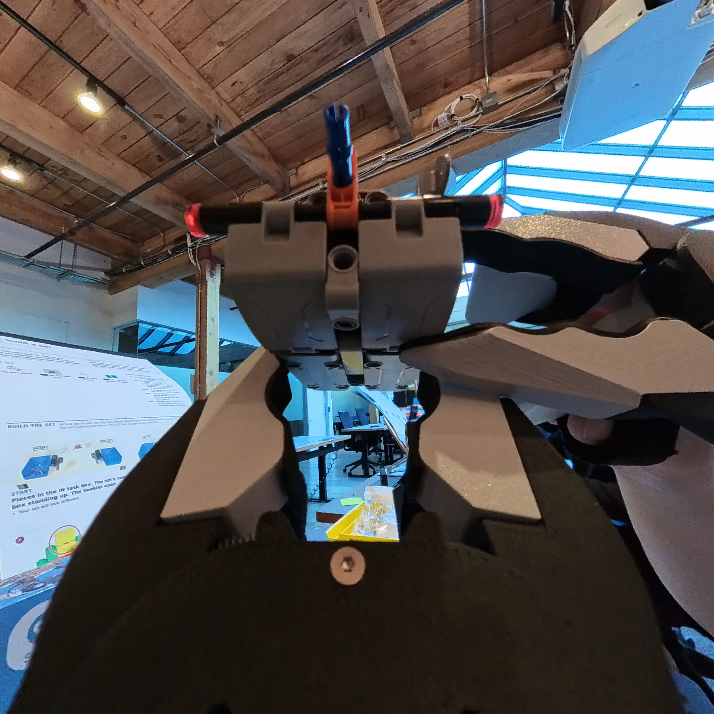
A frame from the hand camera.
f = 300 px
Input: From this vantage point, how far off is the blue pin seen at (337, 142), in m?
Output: 0.068 metres
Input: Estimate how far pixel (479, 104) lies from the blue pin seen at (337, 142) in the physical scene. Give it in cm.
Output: 300.3 centimetres
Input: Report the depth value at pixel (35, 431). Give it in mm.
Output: 365 millimetres
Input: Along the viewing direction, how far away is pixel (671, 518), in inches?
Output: 6.0 inches
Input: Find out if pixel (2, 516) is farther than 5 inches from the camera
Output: Yes
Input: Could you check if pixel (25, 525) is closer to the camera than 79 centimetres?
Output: Yes
